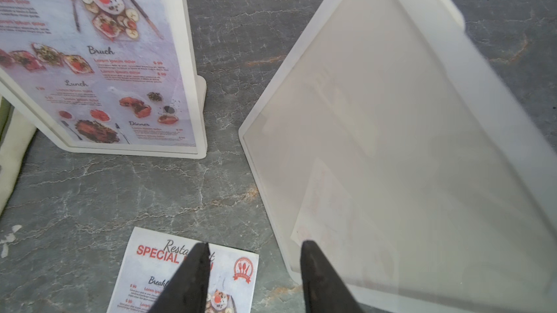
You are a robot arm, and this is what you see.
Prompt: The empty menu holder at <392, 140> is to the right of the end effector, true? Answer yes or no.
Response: yes

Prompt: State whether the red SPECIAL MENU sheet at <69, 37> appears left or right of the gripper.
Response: left

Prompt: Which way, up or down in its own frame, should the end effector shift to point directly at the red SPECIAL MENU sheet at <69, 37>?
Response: up

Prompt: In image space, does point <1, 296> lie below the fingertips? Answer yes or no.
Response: yes

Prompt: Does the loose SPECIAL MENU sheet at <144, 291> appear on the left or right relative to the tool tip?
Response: left

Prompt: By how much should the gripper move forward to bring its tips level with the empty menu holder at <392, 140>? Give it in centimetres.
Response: 3.6

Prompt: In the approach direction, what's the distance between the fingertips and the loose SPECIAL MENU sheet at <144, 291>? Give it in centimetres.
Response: 7.0

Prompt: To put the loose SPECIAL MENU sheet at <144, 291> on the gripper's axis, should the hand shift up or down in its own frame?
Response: down

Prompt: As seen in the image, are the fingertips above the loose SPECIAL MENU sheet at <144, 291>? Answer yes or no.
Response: yes

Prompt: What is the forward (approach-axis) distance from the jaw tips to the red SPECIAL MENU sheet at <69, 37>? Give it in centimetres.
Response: 9.6

